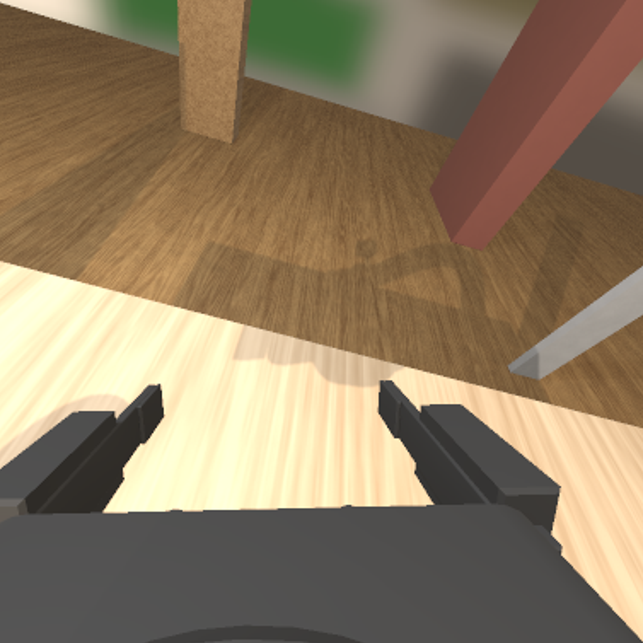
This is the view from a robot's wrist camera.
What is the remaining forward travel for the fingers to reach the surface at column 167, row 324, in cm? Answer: The surface at column 167, row 324 is 12.2 cm ahead.
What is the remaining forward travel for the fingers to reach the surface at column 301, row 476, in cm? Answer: The surface at column 301, row 476 is 4.5 cm ahead.
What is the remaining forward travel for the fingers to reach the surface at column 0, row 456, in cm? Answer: The surface at column 0, row 456 is 2.6 cm ahead.
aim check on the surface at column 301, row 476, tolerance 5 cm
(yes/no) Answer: no
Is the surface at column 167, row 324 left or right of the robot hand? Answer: That's left.
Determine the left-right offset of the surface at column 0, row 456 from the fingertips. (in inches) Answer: My estimate is 6.0 in left.
